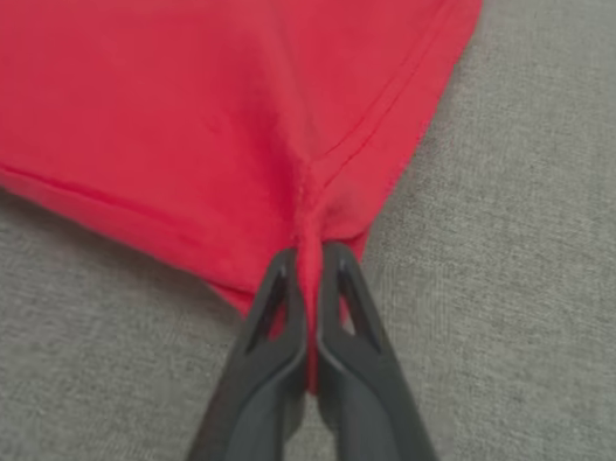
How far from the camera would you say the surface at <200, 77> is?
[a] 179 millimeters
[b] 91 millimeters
[a] 179 millimeters
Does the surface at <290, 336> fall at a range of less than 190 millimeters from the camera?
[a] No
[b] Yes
[b] Yes
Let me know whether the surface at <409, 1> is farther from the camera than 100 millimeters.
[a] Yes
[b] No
[a] Yes
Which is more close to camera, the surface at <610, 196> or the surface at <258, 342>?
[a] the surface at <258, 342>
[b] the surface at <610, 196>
[a] the surface at <258, 342>
